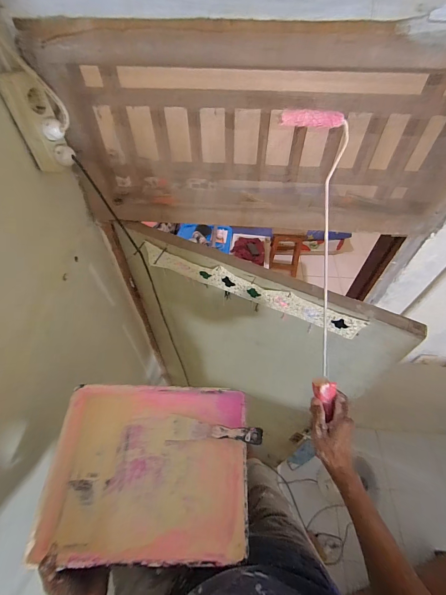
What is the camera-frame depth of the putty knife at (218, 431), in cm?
55.3
